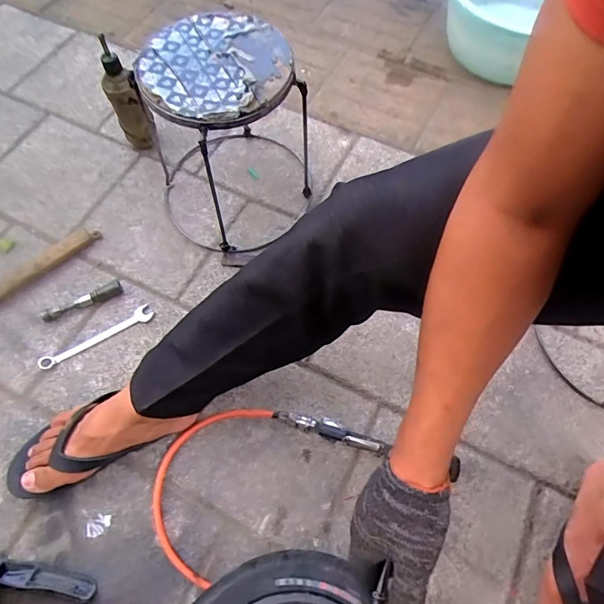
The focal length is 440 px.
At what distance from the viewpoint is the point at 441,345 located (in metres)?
0.354

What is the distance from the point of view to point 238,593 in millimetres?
458

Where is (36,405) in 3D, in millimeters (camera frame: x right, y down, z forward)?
(-411, 160, 682)

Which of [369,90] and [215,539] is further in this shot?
[369,90]

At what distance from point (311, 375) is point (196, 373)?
0.242 m

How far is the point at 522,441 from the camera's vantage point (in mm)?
671

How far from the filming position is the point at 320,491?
2.097ft

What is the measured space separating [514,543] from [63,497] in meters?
0.633

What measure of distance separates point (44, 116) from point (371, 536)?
0.977 metres

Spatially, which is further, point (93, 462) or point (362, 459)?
point (362, 459)

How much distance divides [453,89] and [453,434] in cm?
86.0

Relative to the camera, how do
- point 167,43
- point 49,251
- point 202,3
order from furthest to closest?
1. point 202,3
2. point 49,251
3. point 167,43

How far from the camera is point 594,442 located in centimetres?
65.2

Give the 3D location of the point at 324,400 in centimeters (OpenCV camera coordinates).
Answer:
(3.5, 15.5, 69.2)

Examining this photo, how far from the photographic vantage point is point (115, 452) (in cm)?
60.1

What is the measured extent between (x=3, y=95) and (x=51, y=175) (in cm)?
26.4

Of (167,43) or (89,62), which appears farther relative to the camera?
(89,62)

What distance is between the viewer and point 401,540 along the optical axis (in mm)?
372

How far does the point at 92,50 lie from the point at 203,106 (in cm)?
57.8

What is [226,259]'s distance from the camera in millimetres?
786

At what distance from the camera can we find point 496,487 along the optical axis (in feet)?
2.060

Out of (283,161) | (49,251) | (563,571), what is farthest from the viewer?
(283,161)

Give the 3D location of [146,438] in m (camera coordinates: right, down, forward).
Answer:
(-0.216, 0.190, 0.613)
